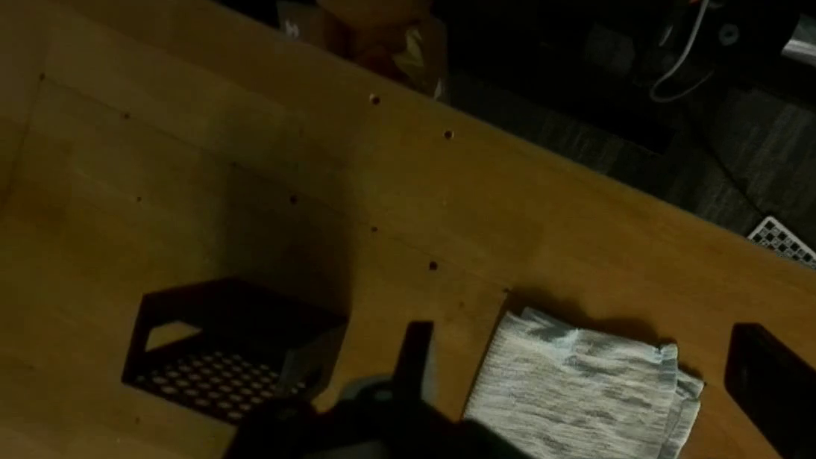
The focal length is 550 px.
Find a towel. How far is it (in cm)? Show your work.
Location: (585, 394)
Opposite edges: (478, 373), (691, 425)
Span in pixels = √((691 − 478)² + (425 − 373)²) = 219 px
Actual span ≈ 21.0 cm
Depth = focal length × actual span ÷ span in pixels = 550 × 21.0 ÷ 219 = 52.7 cm
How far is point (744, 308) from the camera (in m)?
0.515
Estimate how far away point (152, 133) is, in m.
0.564
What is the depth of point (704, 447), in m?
0.537
